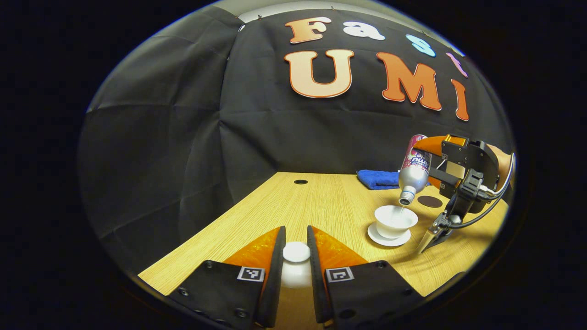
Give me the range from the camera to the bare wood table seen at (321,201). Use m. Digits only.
0.400
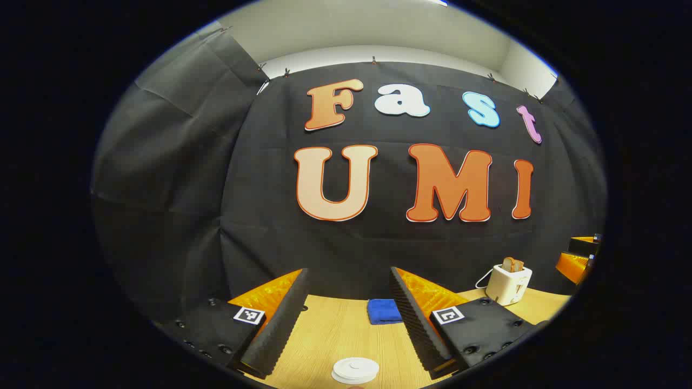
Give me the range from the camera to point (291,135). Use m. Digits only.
0.672
